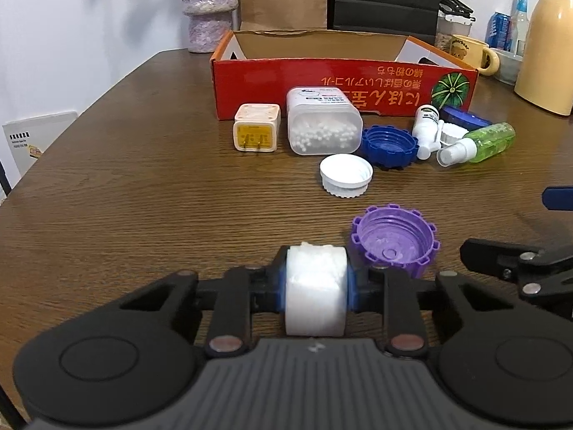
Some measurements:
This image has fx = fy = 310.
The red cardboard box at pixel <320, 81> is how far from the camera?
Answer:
Roughly 334 millimetres.
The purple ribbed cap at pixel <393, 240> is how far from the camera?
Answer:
Roughly 192 millimetres.
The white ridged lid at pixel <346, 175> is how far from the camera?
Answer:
Roughly 239 millimetres.
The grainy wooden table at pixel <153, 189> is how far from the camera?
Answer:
Roughly 236 millimetres.
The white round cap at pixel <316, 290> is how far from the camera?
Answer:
Roughly 109 millimetres.
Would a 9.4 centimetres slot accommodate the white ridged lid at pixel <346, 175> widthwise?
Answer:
Yes.
